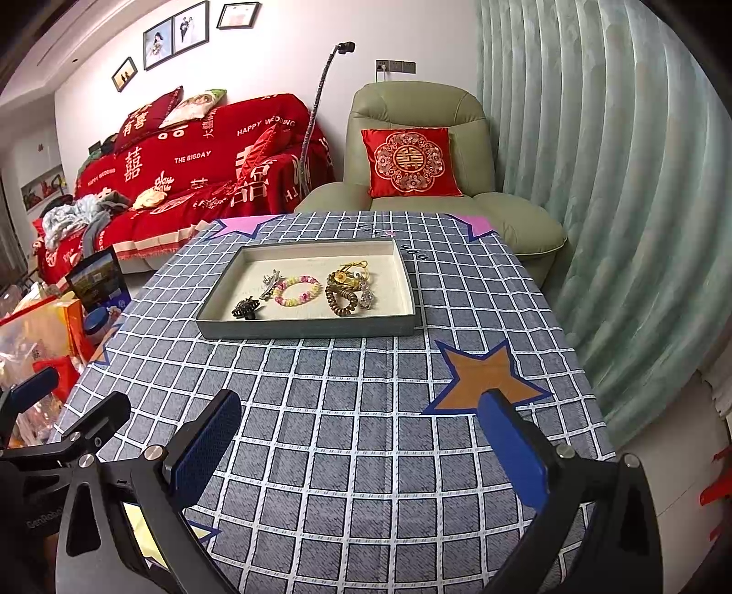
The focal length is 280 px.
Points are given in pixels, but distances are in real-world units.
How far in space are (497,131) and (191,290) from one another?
1.616 m

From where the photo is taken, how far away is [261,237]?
587mm

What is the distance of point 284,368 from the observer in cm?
31.7

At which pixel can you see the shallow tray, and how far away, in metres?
(301, 328), 0.339 metres

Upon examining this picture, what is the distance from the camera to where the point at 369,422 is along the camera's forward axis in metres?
0.264

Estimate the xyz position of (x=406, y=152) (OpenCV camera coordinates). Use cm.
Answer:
(21.3, -70.1, 107.8)

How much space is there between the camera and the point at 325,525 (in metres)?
0.185

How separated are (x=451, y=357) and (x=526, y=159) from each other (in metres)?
1.216

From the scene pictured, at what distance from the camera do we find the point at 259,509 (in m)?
0.193

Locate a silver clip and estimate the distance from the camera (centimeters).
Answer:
(270, 283), 43.0 centimeters

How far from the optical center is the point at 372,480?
0.218 metres

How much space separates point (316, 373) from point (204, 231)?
1.888 feet

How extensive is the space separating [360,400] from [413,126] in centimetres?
136.1

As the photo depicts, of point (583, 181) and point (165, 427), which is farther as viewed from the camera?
point (583, 181)

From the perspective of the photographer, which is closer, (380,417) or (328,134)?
(380,417)

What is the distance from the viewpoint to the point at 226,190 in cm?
122.3

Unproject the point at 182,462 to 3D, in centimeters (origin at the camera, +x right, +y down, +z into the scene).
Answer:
(-4.8, 4.1, 5.8)

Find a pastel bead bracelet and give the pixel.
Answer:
[298,292]

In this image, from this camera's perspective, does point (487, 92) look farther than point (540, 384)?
Yes

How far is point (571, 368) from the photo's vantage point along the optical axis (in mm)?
291
